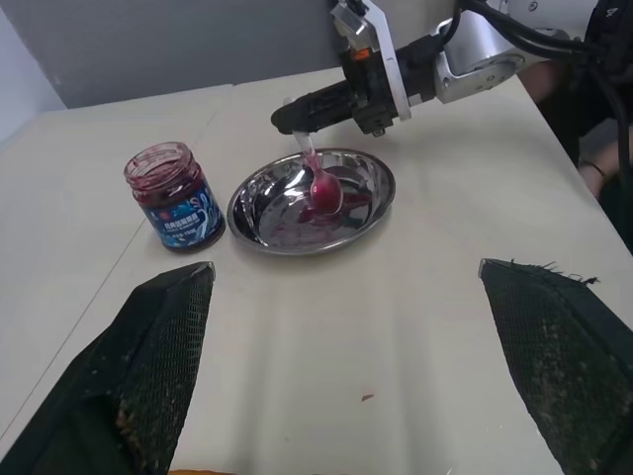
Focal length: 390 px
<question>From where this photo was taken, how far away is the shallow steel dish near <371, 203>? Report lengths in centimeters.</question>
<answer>32.7 cm</answer>
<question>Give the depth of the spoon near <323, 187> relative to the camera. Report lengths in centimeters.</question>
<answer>32.5 cm</answer>
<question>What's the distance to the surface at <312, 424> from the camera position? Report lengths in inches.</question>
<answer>8.4 in</answer>
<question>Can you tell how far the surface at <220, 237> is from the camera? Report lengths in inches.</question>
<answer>13.7 in</answer>
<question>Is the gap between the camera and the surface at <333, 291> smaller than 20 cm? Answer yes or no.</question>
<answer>no</answer>
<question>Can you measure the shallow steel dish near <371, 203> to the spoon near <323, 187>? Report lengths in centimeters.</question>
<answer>4.1 cm</answer>
